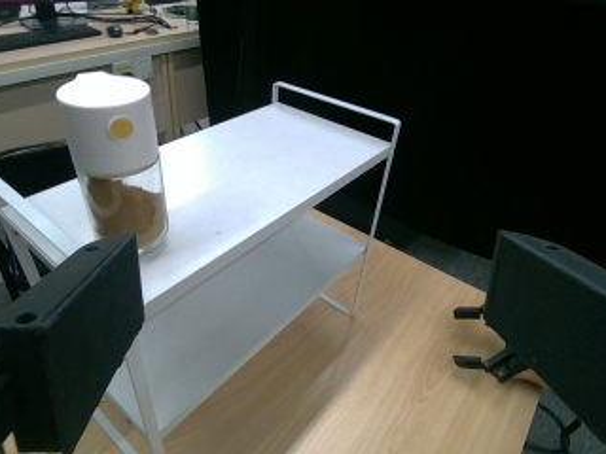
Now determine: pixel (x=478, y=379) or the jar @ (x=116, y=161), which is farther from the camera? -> Pixel (x=478, y=379)
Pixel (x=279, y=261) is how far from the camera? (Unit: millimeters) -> 584 mm
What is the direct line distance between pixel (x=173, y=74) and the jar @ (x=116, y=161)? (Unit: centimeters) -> 181.4 cm
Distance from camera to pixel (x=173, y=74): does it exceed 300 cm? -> Nope
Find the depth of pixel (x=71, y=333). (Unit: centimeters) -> 6.5 cm
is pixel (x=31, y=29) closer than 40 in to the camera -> Nope
